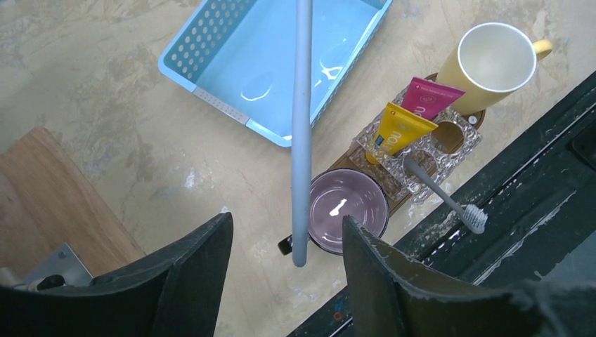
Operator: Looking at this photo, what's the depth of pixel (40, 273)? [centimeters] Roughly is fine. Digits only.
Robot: 40
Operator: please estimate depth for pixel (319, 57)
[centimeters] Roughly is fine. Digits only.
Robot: 46
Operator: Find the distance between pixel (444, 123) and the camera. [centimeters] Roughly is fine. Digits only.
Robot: 33
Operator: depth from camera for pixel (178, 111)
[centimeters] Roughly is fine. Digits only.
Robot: 46
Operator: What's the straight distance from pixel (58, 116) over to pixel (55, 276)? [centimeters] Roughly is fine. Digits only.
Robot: 24
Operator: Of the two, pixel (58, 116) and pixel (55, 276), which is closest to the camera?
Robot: pixel (55, 276)
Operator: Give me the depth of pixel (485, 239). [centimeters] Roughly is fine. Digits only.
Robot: 40
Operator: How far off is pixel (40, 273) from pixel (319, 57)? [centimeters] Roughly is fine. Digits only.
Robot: 49
